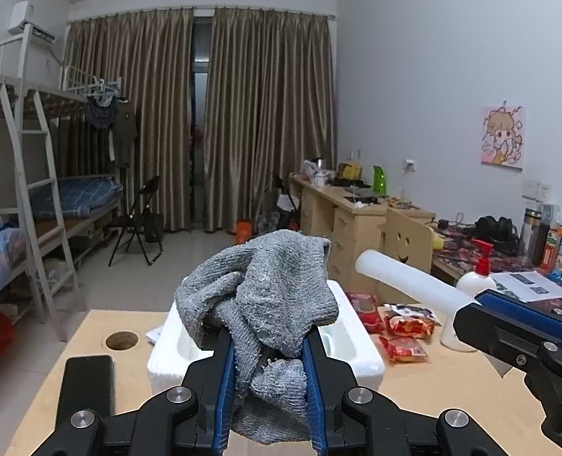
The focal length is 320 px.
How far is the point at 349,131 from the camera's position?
3235 millimetres

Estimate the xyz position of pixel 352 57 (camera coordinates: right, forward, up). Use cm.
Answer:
(77.6, 305.3, 184.1)

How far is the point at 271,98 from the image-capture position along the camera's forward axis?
343.3 centimetres

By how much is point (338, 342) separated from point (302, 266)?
0.178 m

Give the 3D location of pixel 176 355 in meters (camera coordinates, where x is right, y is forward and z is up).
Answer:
(-0.076, 0.214, -0.093)

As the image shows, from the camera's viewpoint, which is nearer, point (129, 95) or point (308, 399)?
point (308, 399)

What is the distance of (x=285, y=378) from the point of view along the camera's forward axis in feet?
0.308

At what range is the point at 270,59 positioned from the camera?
3336 mm

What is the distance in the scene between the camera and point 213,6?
122.46 inches

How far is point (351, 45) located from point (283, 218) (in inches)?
81.01

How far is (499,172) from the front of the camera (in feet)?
4.236

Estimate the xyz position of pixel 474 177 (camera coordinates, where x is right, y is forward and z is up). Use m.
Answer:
(1.031, 1.484, 0.286)

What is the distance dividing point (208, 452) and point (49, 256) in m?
2.598

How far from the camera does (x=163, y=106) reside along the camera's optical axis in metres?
3.283

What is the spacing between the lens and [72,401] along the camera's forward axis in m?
0.299

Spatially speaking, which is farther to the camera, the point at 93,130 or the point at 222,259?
the point at 93,130

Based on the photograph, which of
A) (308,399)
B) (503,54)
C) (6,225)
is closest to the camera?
(308,399)

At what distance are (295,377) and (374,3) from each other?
3289 mm

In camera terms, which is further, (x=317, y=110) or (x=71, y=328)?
(x=317, y=110)

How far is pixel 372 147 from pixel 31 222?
8.606ft

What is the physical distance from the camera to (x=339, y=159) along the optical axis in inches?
140.52

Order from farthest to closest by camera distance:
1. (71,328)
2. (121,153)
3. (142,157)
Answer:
(142,157)
(121,153)
(71,328)

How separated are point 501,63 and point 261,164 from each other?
275.3 cm
